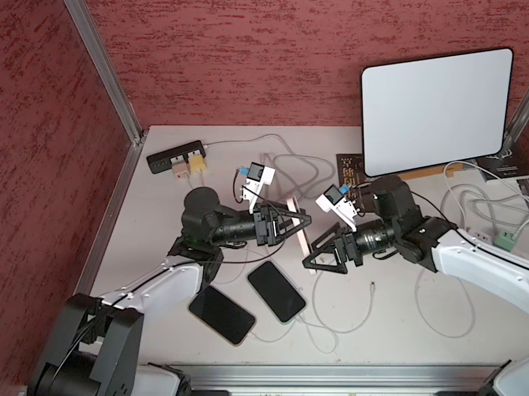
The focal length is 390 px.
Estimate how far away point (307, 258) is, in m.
0.697
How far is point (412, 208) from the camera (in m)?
0.671
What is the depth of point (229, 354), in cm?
83.0
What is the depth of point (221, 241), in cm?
71.0
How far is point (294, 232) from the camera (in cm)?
70.0
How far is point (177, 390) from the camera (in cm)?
64.5
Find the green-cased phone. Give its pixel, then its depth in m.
(277, 291), 0.899 m
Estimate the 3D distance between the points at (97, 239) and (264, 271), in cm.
47.8
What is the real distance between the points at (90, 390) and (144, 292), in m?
0.121
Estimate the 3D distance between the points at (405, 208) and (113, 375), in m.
0.473
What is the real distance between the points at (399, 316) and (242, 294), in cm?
35.6
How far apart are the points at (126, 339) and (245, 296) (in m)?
0.482
